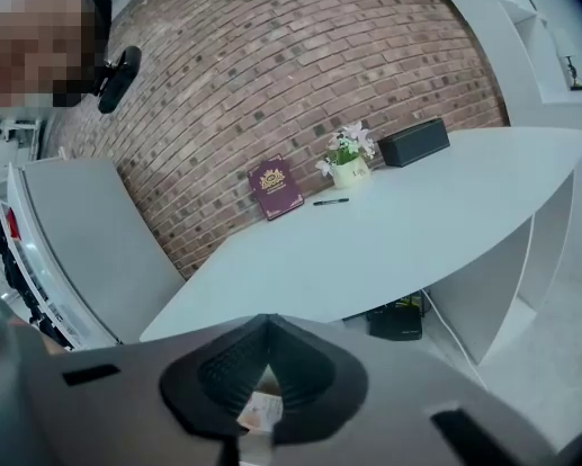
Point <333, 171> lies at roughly 530 millimetres from the camera.
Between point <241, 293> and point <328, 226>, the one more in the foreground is point <241, 293>.
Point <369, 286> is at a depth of 177 millimetres.
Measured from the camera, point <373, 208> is 332 millimetres away.
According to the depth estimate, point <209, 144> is 631 millimetres from the camera.
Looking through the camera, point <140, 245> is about 640 millimetres away.
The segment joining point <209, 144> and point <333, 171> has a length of 532 millimetres.
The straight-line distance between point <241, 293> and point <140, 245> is 738 millimetres.
